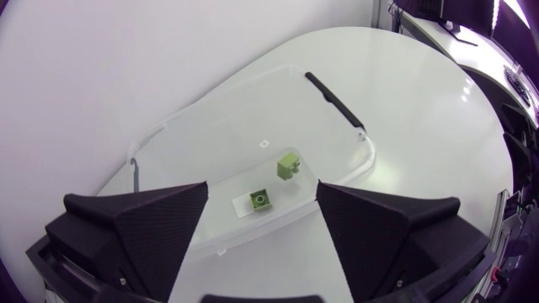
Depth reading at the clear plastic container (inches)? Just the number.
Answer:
12.3
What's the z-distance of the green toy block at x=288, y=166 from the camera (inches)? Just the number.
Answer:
12.2
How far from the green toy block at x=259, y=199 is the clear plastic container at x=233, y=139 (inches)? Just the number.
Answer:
4.6
